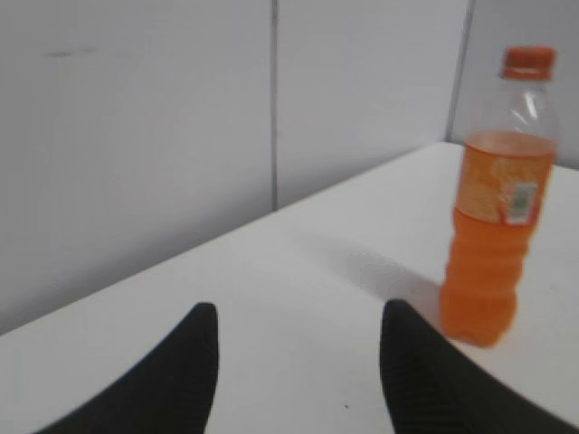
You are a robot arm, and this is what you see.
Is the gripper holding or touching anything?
No, the gripper is open and not holding anything.
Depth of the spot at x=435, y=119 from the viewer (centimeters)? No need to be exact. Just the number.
83
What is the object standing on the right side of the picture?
a bottle with orange liquid
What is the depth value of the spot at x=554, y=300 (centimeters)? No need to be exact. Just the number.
44
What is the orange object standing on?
a flat white surface
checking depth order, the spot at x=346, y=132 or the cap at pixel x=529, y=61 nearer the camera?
cap at pixel x=529, y=61
